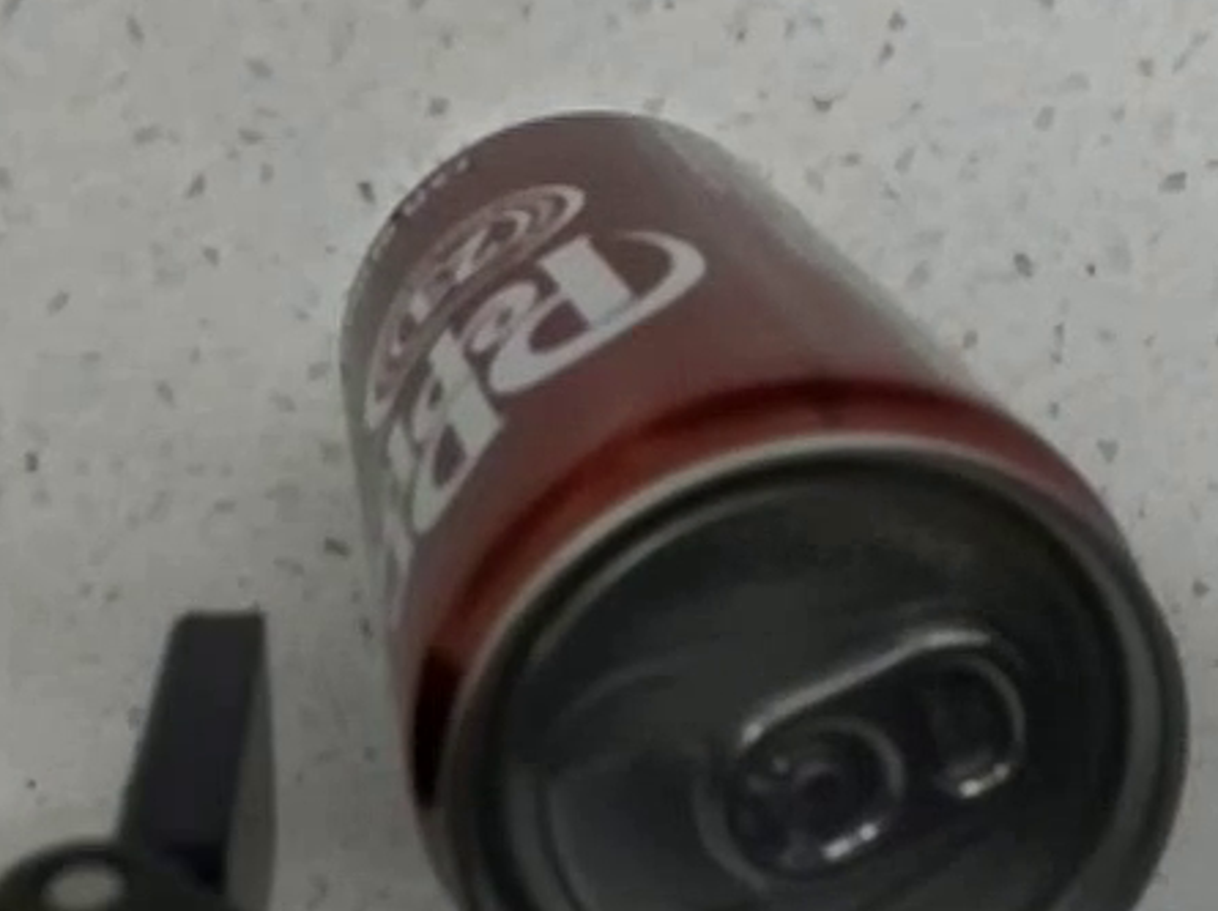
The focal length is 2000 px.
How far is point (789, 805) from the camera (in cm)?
14.4
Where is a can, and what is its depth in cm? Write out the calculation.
Location: (784, 660)
Endpoints: (405, 755), (1039, 438)
Size in the image = sqrt((1039 - 405)**2 + (755 - 438)**2) = 709 px
Actual size ~ 5.0 cm
Distance = focal length * actual size / size in the image = 2000 * 5.0 / 709 = 14.1 cm
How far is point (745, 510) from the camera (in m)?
0.135
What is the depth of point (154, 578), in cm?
24.5
